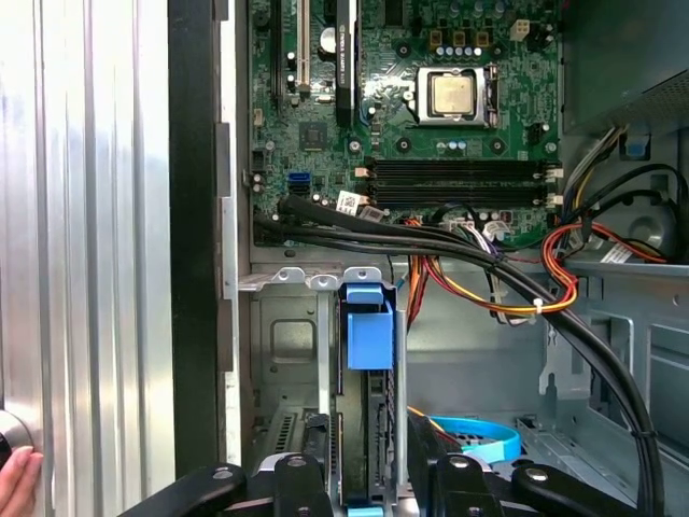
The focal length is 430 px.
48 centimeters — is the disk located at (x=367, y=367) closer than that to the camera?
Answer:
yes
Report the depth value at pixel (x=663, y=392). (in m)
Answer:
I'd say 0.233 meters.
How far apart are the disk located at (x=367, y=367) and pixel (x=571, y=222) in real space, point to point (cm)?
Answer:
My estimate is 22.2 centimeters.
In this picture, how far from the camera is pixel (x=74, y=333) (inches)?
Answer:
13.7 inches or so.
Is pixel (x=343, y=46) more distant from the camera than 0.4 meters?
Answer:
no
